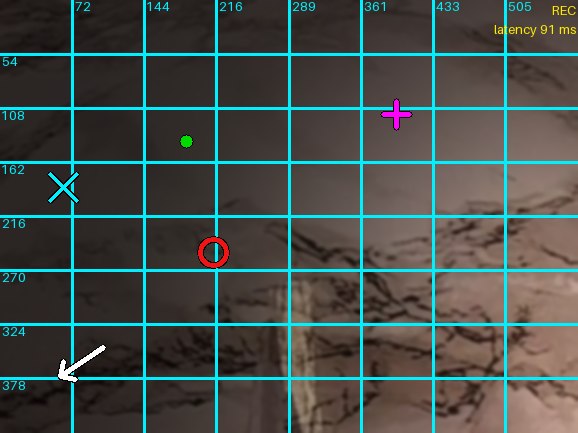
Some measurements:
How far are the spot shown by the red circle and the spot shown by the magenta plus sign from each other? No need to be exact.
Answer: Roughly 7 centimeters.
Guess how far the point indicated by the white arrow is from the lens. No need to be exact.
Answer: About 16 centimeters from the camera.
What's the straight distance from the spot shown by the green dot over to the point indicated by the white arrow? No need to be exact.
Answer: ~9 centimeters
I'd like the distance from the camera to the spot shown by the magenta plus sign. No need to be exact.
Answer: It's 19 centimeters away.
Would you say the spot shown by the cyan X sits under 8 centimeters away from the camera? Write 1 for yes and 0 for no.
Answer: 0
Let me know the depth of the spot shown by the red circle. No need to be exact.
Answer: The spot shown by the red circle sits about 17 centimeters away.
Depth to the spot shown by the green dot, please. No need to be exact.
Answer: Maybe 19 centimeters.
